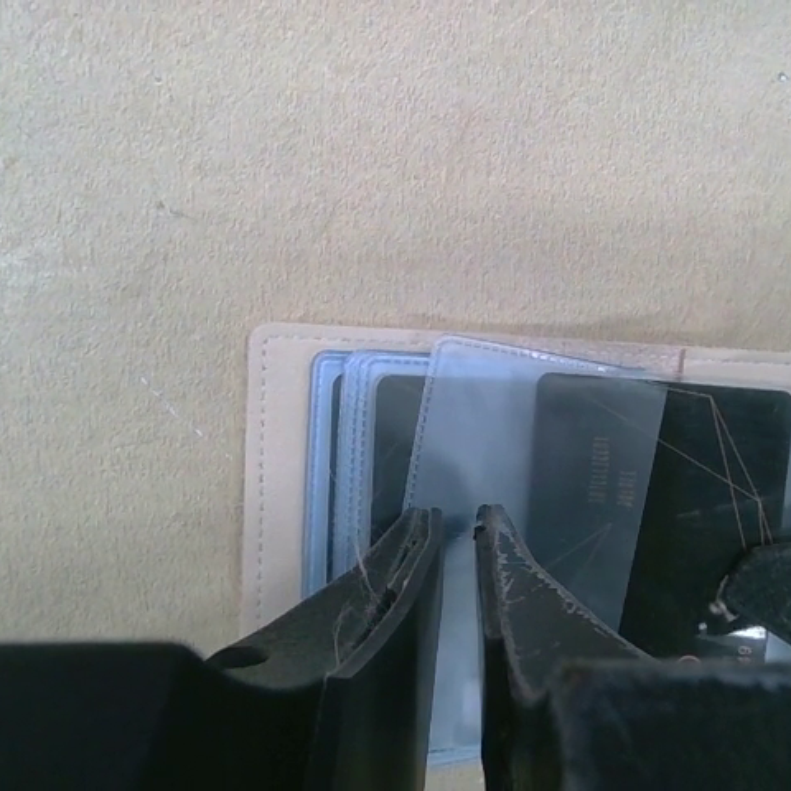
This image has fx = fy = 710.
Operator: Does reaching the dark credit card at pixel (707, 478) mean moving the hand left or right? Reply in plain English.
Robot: It's right for the dark credit card at pixel (707, 478).
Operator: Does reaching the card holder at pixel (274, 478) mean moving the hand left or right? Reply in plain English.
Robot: It's left for the card holder at pixel (274, 478).
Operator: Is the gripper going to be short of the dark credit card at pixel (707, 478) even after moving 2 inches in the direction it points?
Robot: no
